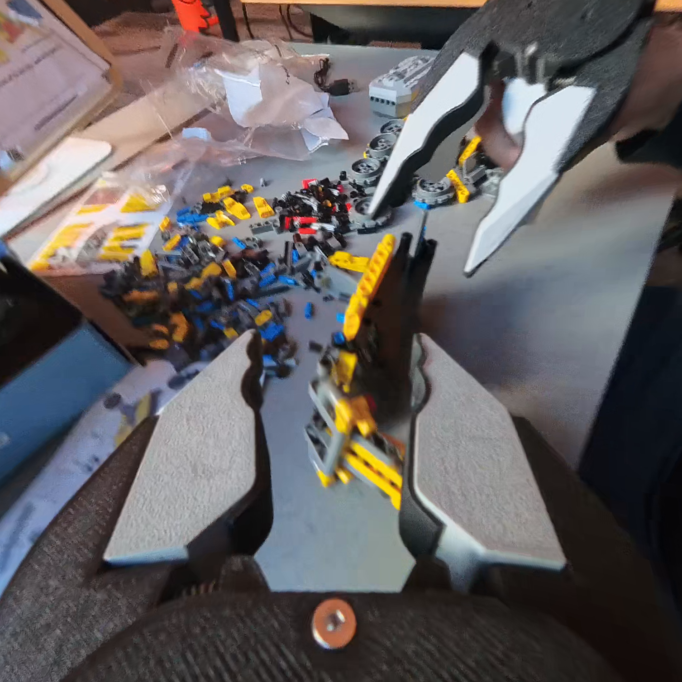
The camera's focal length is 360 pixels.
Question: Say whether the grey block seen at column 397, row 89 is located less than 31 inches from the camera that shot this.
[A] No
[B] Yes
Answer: B

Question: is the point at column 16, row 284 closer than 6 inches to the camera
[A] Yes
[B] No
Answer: B

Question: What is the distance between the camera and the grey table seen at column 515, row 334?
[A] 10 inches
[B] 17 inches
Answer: A

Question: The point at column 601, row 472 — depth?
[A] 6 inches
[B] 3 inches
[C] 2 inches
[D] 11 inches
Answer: D

